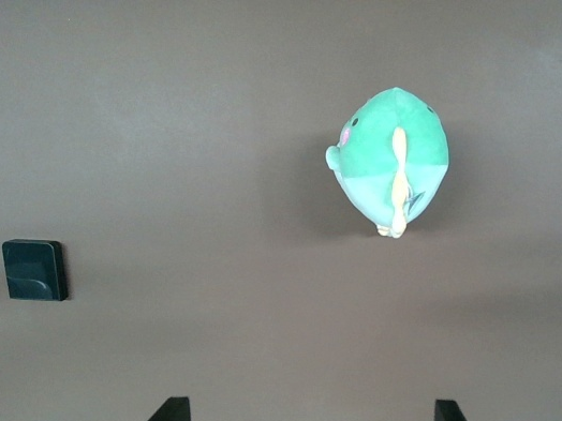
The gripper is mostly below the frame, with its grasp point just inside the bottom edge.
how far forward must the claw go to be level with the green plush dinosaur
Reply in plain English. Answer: I'd say 21.0 centimetres.
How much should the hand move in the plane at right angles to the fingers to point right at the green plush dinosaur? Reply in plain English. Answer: The move is 5.1 centimetres to the right and 12.1 centimetres up.
